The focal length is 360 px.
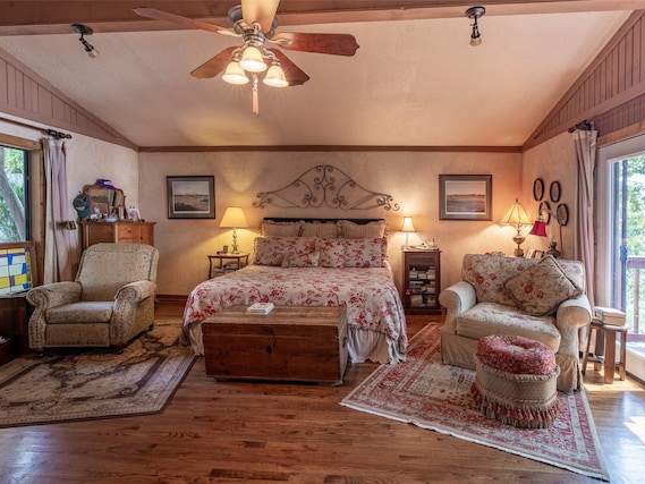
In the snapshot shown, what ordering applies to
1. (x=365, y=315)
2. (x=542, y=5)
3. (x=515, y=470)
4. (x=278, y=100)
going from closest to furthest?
(x=515, y=470), (x=542, y=5), (x=365, y=315), (x=278, y=100)

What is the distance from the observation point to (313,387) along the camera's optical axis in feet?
9.31

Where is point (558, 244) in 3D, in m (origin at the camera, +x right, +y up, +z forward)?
(2.67, -0.03, 4.12)

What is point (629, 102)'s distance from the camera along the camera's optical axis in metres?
3.06

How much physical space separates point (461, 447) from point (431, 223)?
12.3 ft

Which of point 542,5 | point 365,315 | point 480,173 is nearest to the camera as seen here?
point 542,5

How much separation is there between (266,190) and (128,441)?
400 centimetres

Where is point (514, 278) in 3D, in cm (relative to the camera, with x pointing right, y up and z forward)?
(175, -33, 332)

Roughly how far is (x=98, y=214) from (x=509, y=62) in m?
5.05

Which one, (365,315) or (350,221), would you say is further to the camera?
(350,221)

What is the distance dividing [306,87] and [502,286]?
116 inches

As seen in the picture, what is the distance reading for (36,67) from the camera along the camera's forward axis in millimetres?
3823

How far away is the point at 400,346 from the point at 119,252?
3243 millimetres

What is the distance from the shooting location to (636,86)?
9.46ft

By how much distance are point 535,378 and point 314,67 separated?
335 centimetres

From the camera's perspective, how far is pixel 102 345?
3480mm

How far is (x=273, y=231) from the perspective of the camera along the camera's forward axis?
5.34m

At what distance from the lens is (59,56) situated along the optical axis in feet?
11.9

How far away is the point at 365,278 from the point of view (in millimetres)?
3847

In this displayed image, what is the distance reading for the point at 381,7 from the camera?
2.37 metres

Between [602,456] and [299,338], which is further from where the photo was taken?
[299,338]

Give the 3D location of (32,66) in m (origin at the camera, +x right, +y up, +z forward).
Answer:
(-3.03, 1.84, 3.81)
